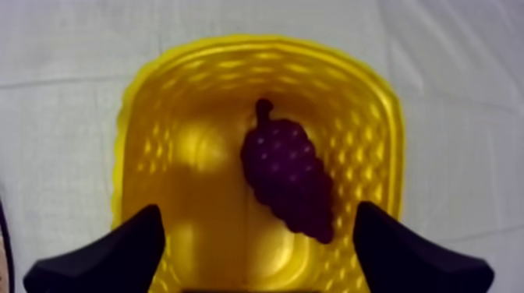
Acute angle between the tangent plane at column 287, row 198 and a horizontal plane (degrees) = 29
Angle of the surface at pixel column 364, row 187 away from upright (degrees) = 16
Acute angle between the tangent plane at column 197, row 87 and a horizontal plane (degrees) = 82
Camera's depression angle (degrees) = 83
